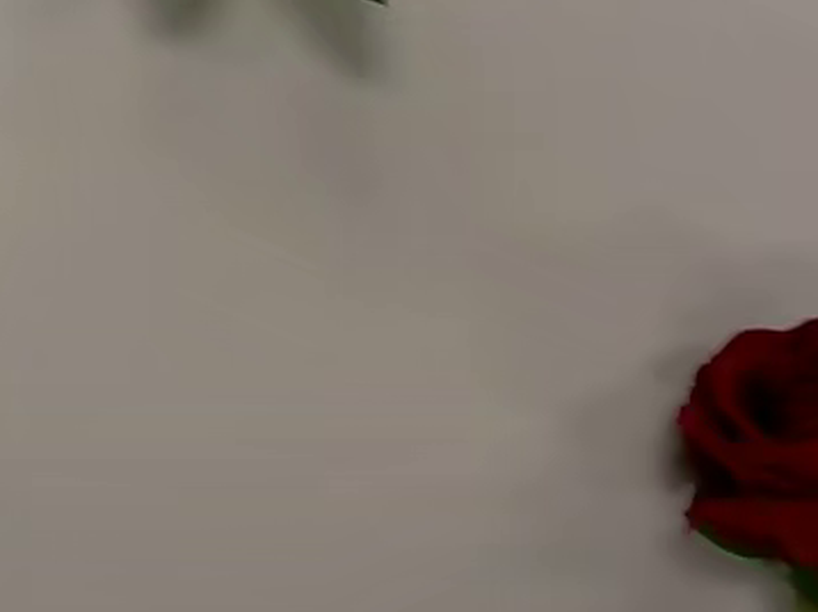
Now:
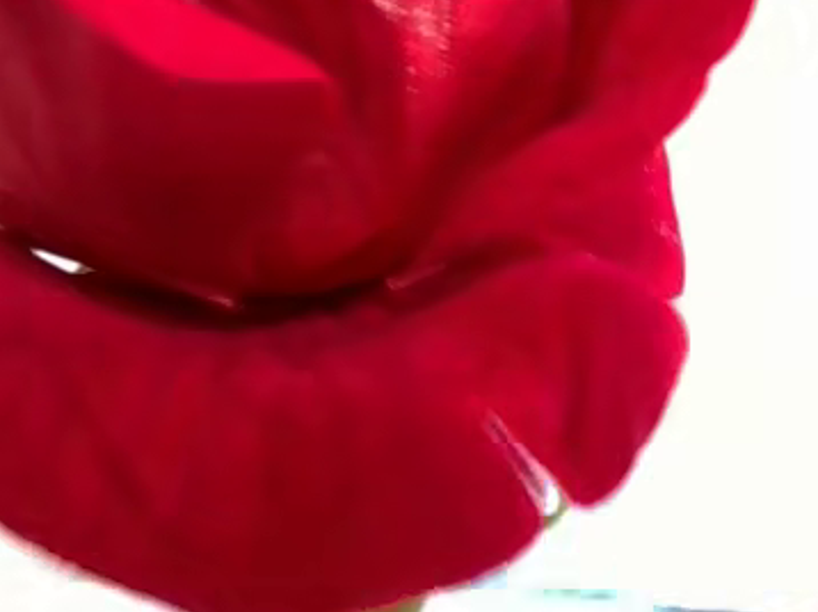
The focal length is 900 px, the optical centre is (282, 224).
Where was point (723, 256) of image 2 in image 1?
out of view
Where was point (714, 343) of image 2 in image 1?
out of view
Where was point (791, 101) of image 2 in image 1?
out of view
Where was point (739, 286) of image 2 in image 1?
out of view
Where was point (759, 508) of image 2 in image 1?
out of view
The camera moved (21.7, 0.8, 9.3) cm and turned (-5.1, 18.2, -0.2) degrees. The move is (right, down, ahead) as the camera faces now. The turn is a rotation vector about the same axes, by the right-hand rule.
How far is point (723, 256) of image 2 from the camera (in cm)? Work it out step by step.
Match in image 1: out of view, so can't triangulate
Estimated depth ≈ 41.9 cm
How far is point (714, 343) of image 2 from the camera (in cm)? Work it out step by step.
Match in image 1: out of view, so can't triangulate
Estimated depth ≈ 41.2 cm
